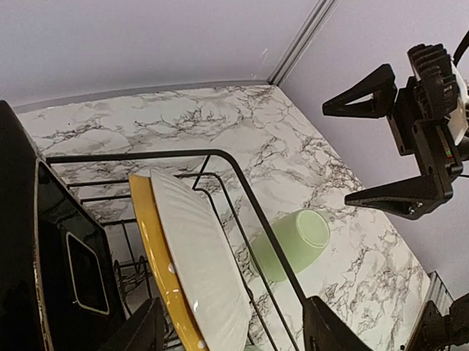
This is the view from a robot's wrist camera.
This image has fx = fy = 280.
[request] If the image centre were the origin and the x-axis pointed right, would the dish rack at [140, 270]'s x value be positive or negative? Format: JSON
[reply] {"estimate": "negative"}
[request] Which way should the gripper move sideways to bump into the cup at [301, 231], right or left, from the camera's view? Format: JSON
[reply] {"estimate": "right"}
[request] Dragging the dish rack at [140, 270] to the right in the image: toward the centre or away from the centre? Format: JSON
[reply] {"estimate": "toward the centre"}
